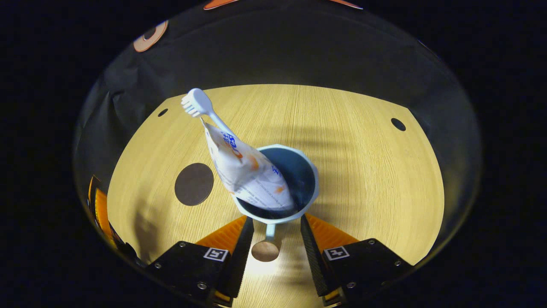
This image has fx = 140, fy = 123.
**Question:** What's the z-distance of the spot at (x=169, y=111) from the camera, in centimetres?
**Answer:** 38.5 cm

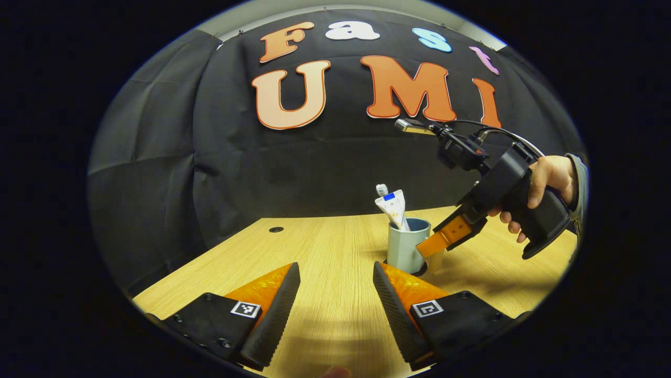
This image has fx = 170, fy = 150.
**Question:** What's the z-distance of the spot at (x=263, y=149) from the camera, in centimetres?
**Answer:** 54.6 cm

